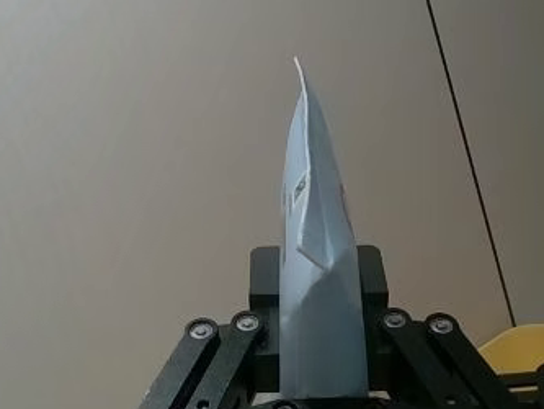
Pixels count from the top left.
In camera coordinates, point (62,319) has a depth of 0.40 meters.
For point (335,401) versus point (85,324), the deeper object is point (85,324).
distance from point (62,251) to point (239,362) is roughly 0.27 meters
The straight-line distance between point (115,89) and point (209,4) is 0.09 meters.
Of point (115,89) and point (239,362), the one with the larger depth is point (115,89).
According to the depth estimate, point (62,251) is 0.40 meters from the camera.
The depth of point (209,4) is 0.45 meters.
